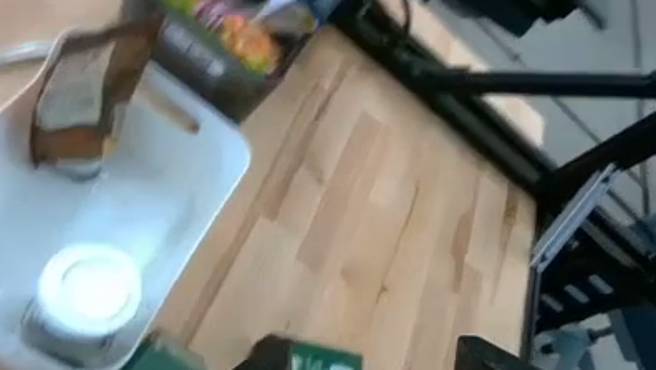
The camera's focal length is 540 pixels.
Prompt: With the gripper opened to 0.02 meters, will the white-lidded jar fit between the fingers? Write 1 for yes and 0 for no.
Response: 0

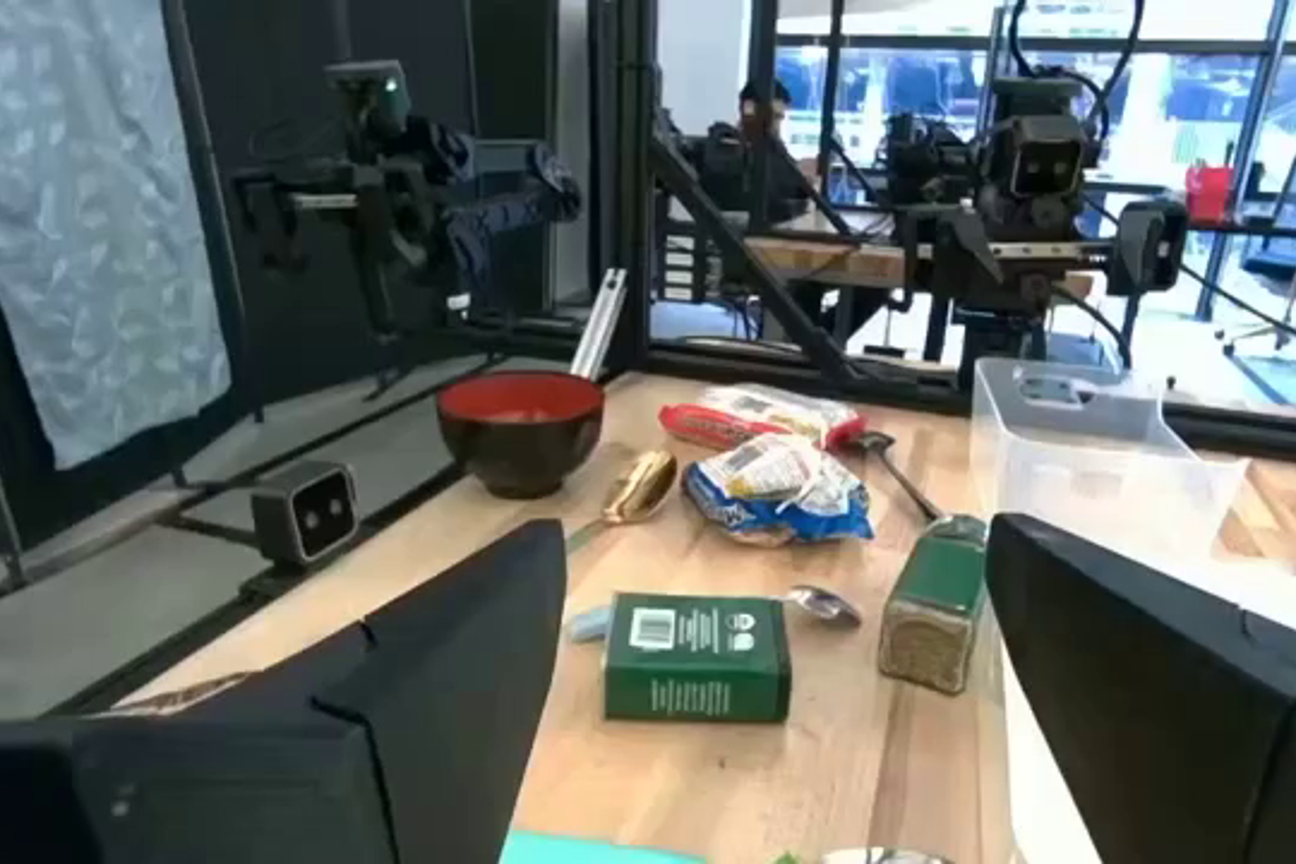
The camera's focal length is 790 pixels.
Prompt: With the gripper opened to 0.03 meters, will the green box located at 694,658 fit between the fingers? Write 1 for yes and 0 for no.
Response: 0

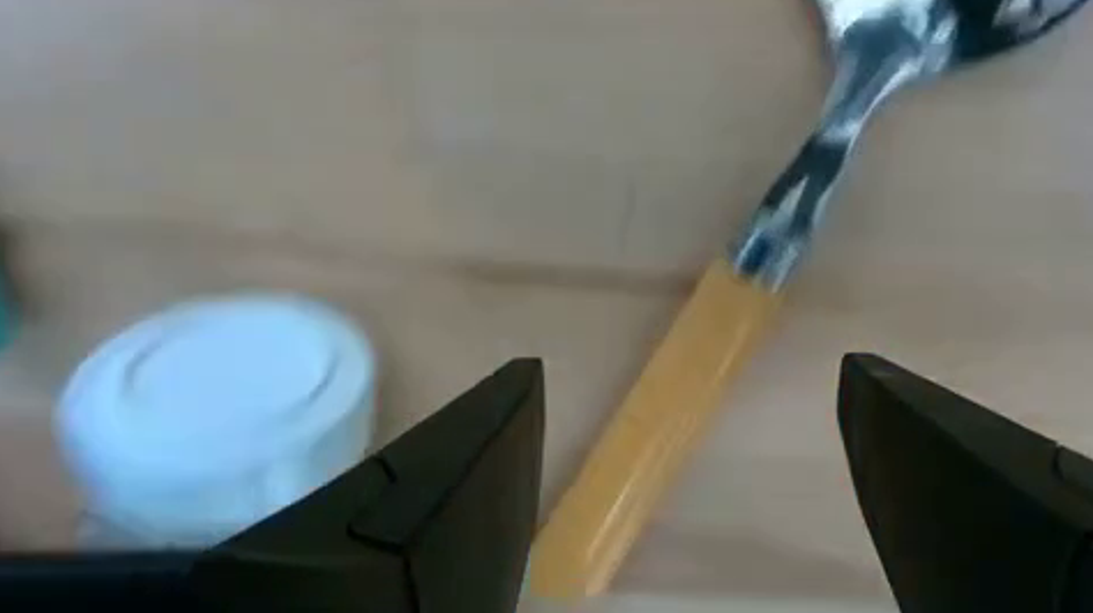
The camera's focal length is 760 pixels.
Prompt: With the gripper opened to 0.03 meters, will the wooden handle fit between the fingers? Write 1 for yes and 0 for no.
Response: 1

